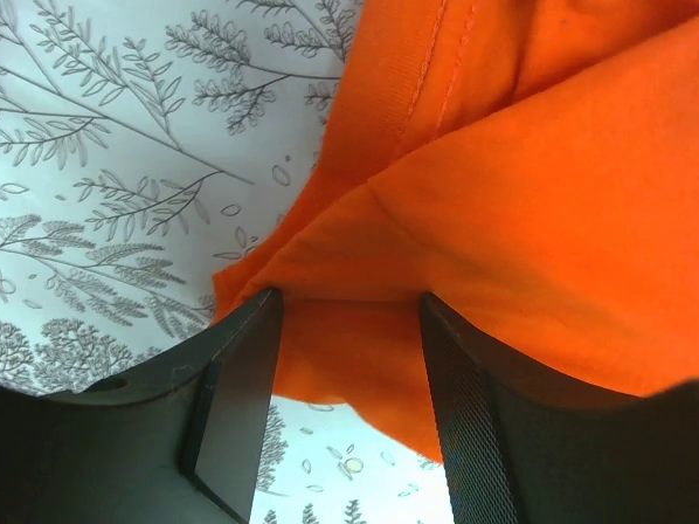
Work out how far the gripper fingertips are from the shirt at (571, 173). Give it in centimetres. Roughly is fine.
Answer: 8 cm
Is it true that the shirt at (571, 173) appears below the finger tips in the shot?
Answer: no
